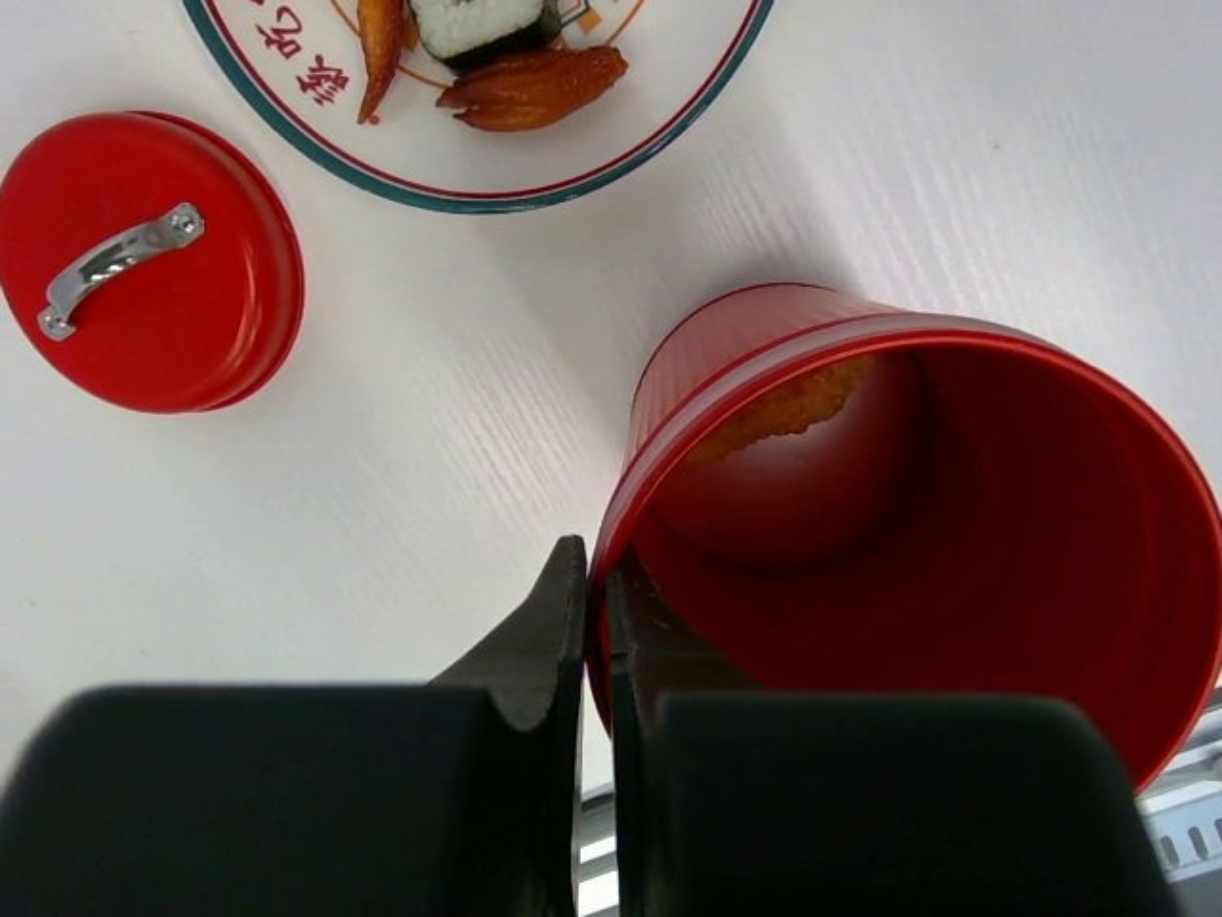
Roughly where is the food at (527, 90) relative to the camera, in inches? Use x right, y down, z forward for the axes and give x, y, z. (-1.1, -4.6, 9.2)
